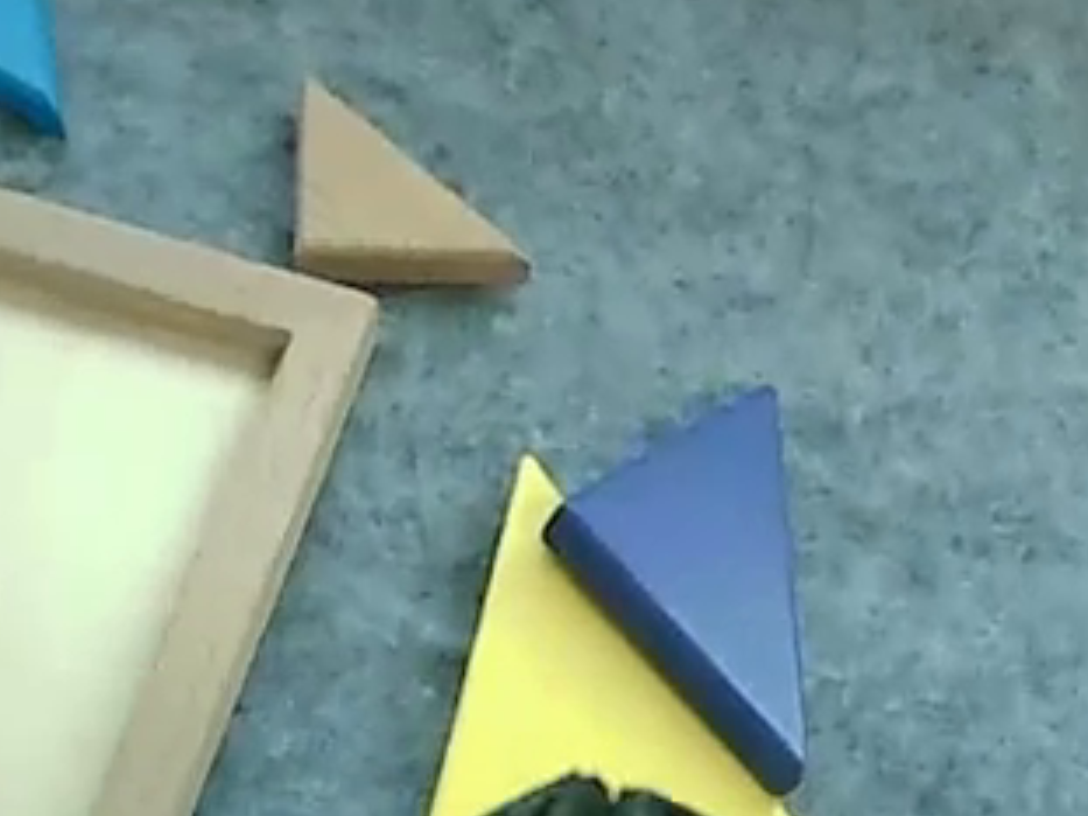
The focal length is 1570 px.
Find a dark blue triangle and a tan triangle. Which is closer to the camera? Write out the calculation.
Dark blue triangle: pixel (704, 569), depth ~ 21.3 cm
Tan triangle: pixel (383, 208), depth ~ 23.4 cm
Compare the depths: 21.3 < 23.4
Closer: dark blue triangle
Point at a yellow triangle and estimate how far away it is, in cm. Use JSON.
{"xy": [561, 698], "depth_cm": 20.8}
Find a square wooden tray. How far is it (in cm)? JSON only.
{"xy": [225, 586], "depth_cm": 20.4}
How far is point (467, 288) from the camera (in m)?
0.241
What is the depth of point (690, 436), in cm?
22.4
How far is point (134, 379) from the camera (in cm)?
22.1
